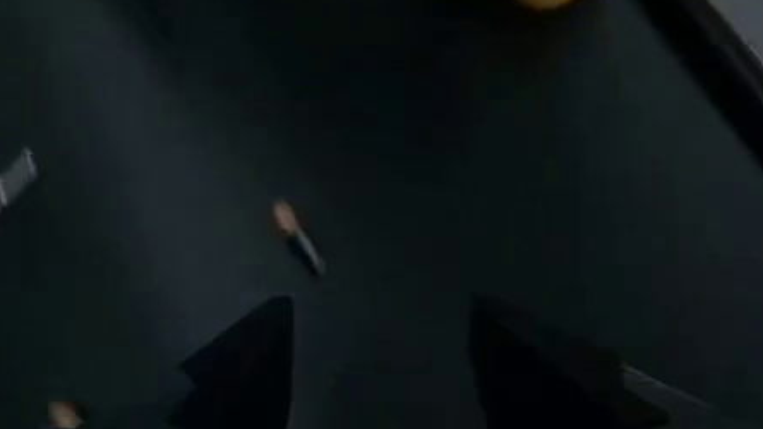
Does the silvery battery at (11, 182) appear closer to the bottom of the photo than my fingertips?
No.

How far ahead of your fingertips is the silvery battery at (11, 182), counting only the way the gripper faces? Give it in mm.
About 267 millimetres along the axis.

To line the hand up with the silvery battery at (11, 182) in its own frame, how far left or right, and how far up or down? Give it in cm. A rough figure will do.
The sideways and vertical offset from the gripper's axis to the silvery battery at (11, 182) is 23 centimetres to the left and 6 centimetres down.

